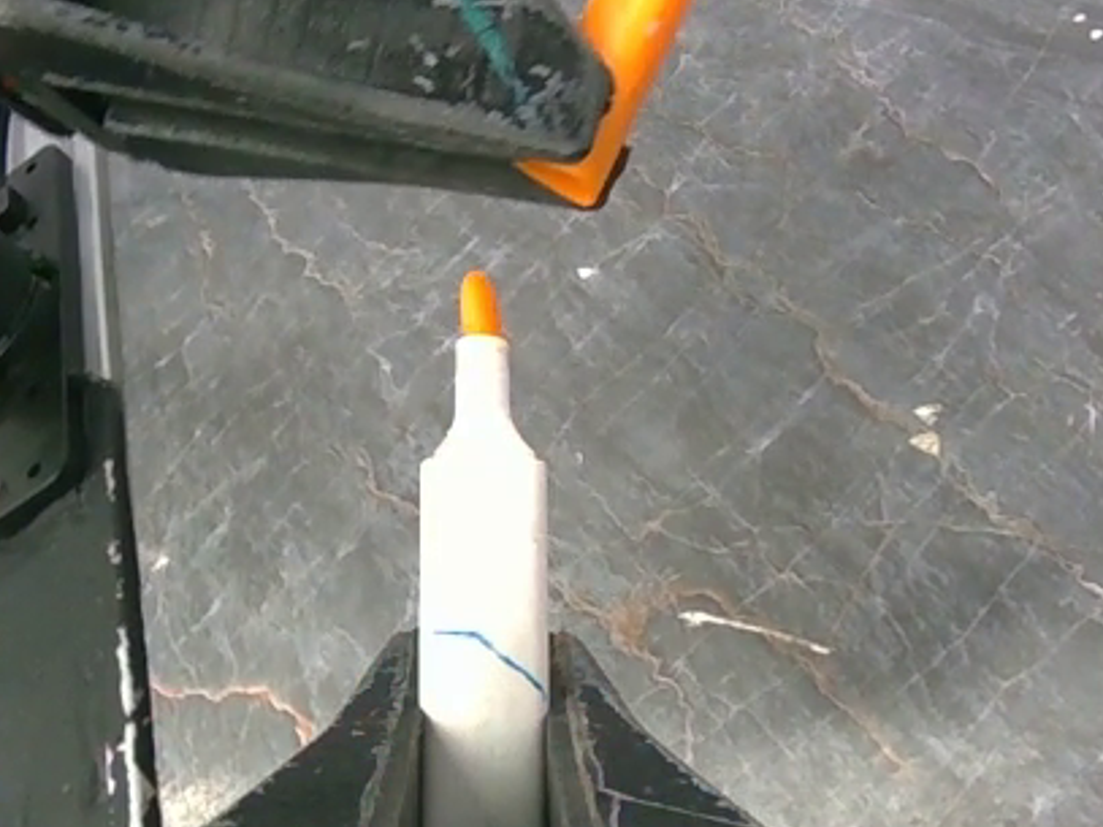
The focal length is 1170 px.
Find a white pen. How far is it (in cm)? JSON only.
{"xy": [483, 549], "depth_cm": 11.6}
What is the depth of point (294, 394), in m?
0.354
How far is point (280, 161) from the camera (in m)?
0.173
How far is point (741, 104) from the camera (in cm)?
31.5
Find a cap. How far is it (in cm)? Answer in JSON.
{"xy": [619, 55], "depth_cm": 14.6}
